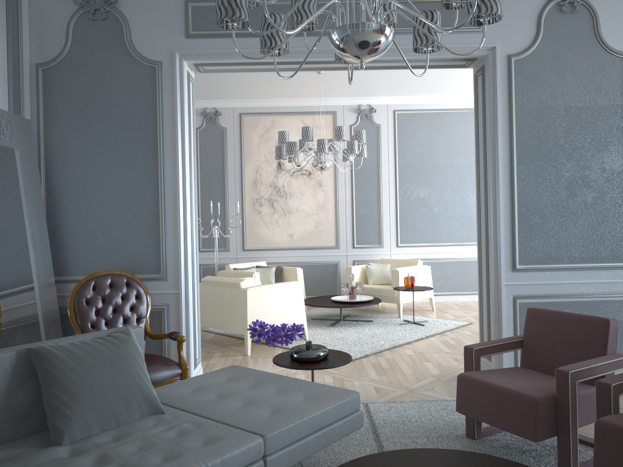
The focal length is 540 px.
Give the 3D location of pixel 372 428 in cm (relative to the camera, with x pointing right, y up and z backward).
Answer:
(32, -108, -284)

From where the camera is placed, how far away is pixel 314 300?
5944mm

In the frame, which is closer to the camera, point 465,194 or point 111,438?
point 111,438

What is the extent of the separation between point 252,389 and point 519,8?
2.97m

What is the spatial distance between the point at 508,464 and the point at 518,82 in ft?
8.40

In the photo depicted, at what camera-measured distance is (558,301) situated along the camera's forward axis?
11.8 ft

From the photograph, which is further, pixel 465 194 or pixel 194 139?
pixel 465 194

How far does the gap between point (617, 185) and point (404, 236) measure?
12.3 feet

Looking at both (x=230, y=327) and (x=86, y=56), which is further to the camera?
(x=230, y=327)

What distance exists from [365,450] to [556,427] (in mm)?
856

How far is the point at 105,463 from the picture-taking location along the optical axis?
5.47 ft

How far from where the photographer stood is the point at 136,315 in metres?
3.35

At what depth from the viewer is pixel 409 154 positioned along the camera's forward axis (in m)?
7.22

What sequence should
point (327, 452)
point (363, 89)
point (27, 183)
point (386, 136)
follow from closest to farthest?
point (327, 452) → point (27, 183) → point (363, 89) → point (386, 136)

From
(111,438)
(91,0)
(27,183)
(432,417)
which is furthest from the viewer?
(91,0)

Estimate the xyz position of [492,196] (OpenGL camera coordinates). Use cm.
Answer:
(121, 19, -359)

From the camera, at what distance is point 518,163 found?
358cm

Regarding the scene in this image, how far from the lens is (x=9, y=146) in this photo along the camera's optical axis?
123 inches

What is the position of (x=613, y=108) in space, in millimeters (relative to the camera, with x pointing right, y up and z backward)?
(2011, 770, -3592)

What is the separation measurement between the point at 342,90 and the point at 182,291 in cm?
402

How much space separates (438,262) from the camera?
7.23 m

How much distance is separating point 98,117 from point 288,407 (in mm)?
2391

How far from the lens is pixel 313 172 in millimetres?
7206
